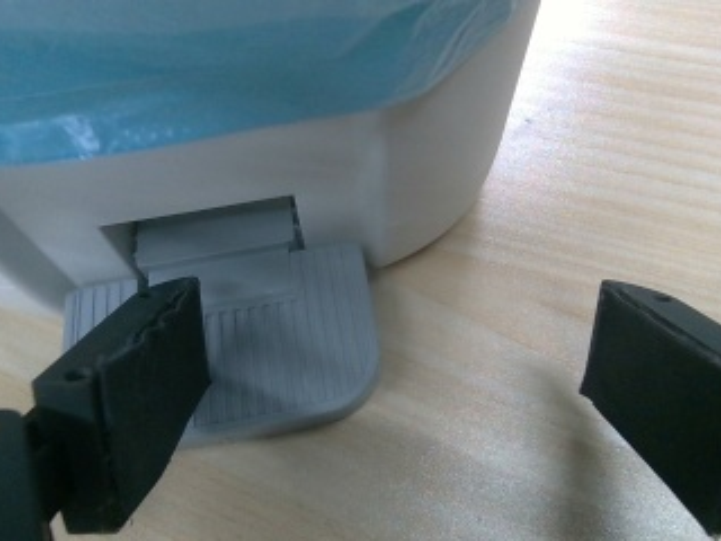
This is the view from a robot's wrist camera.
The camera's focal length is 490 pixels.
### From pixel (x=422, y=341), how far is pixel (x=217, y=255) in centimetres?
Roughly 5.5 cm

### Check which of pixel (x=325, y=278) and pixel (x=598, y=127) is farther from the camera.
Pixel (x=598, y=127)

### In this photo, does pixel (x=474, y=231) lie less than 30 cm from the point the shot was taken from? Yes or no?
Yes

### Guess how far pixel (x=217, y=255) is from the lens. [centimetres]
Roughly 10.8 cm

